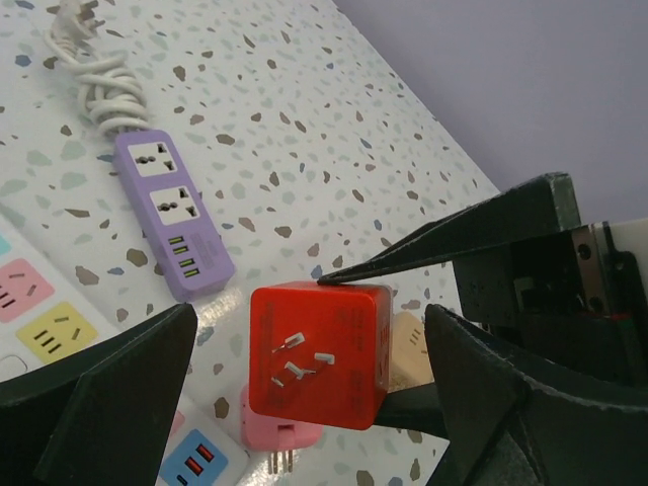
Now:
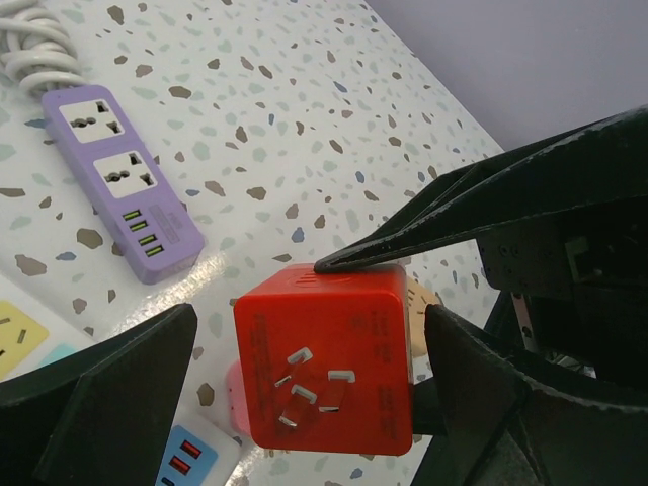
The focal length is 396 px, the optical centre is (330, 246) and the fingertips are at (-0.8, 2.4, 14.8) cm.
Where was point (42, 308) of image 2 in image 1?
[94, 312]
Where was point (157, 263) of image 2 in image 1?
[192, 284]
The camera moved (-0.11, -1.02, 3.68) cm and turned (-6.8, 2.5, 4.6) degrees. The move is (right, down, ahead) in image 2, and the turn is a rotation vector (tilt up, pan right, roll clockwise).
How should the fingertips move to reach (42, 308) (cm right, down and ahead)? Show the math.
In image 1: (94, 312)
Lens distortion: small
With the camera's turn undone = (94, 312) rotated by (6.8, -2.5, -4.6) degrees = (78, 285)
Parallax in x = 78 - 42 = 36 px
Pixels from centre = 78 - 330 = -252 px
Depth = (focal length * move right - pixels from centre * move ahead) / parallax = (396 * (-0.11) - (-252) * 3.68) / 36 = (-43.56 - (-927.36)) / 36 = 883.8 / 36 = 24.5 cm
Right of the camera ~ -18.1 cm
Down from the camera ~ 3.9 cm
From the fingertips = (right, down, depth) - fingertips = (-18.1, 3.9, 24.5) - (-0.8, 2.4, 14.8) = (-17.3, 1.5, 9.7) cm
Between the fingers? no
